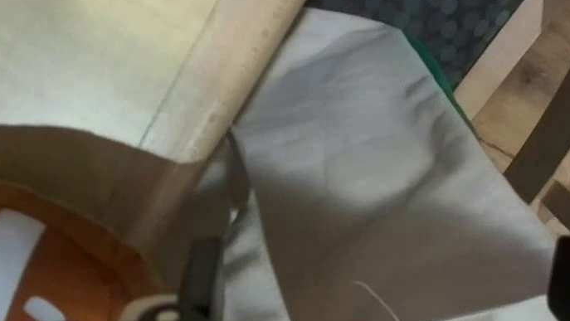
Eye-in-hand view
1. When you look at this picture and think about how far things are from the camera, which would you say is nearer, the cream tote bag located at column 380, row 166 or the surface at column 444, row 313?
the surface at column 444, row 313
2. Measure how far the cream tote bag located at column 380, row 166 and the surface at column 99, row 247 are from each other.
16.7 cm
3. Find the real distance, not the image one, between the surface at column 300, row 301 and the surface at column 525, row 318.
13.0 cm
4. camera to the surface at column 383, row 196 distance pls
29.9 cm
